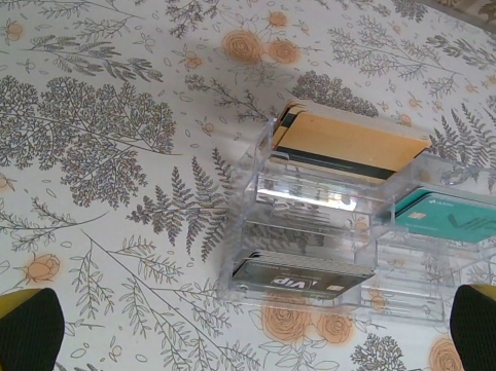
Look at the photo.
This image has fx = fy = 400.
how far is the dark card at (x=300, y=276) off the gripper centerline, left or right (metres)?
right 0.034
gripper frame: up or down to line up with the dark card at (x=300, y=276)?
down
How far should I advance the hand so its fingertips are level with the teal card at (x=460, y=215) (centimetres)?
16.3
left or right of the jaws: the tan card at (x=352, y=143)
right
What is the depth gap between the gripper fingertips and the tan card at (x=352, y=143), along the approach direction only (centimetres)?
15.6
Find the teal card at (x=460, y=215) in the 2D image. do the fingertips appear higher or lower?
lower
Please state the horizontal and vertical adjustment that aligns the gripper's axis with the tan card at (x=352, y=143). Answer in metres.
right 0.062; down 0.027
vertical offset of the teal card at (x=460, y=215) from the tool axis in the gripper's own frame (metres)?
down 0.084
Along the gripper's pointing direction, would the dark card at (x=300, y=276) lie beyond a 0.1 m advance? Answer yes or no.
yes
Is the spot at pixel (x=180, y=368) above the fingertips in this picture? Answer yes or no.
no
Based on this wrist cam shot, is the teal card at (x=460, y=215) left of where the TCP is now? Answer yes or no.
no
